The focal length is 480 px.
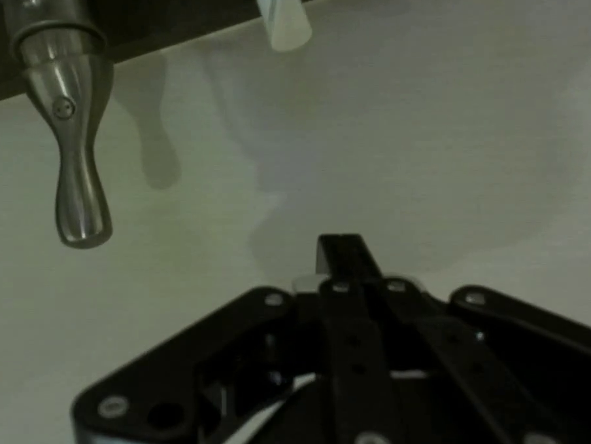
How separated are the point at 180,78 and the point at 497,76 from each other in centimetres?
23.3

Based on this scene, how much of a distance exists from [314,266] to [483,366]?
0.286 metres

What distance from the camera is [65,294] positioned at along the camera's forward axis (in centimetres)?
37.8

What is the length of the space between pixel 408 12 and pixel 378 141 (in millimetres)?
94

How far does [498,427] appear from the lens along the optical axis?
7.6 cm

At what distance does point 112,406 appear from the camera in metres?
0.083

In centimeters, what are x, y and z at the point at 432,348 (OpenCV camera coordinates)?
(2.7, 2.5, 9.7)

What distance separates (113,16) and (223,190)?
14.3 cm

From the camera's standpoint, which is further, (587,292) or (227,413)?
(587,292)

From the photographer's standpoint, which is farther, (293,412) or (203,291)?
(203,291)

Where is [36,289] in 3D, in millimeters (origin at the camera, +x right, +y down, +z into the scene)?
(-212, 56, 377)

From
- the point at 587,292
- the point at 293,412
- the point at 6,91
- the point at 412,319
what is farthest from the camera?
the point at 587,292

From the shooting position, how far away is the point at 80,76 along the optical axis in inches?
9.32

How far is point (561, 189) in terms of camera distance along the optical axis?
0.369 meters

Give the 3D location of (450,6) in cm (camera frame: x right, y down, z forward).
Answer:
(11.1, -15.5, 35.7)

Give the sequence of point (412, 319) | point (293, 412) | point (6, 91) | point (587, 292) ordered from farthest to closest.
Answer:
point (587, 292)
point (6, 91)
point (412, 319)
point (293, 412)

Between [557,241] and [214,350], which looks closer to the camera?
[214,350]

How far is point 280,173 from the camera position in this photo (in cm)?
36.6

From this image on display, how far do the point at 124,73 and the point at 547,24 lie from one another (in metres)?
0.309

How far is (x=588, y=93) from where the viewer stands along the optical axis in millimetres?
362

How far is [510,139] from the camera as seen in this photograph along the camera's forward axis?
0.364 m

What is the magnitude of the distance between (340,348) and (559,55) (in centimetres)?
35.0

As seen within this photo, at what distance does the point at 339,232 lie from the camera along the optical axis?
0.374 metres
